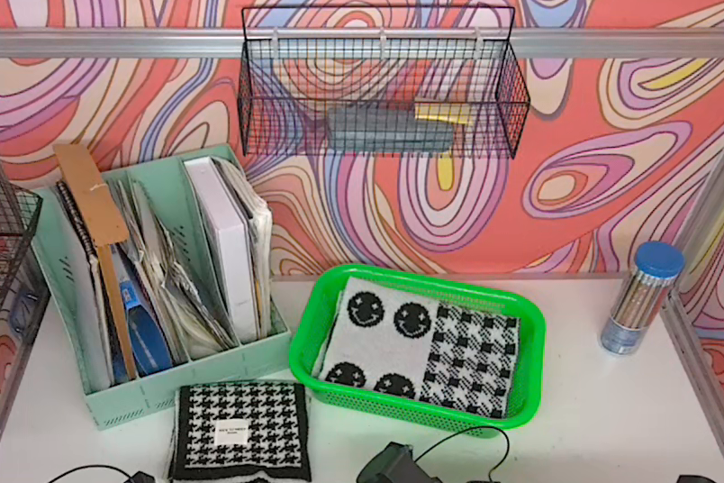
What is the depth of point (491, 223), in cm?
117.1
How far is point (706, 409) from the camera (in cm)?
106.5
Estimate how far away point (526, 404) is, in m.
0.951
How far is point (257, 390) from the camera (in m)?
1.008
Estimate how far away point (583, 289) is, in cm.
125.1
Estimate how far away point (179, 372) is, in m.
0.988
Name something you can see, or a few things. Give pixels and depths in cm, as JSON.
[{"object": "smiley checkered white black scarf", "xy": [392, 341], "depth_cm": 108.0}, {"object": "mint green file organizer", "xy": [164, 274], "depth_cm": 92.8}, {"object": "white binder", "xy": [226, 209], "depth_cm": 95.3}, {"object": "brown cardboard folder", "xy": [109, 231], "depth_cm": 81.4}, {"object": "green plastic basket", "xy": [444, 350], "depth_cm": 105.7}, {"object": "clear tube with blue cap", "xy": [657, 265], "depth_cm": 98.1}]
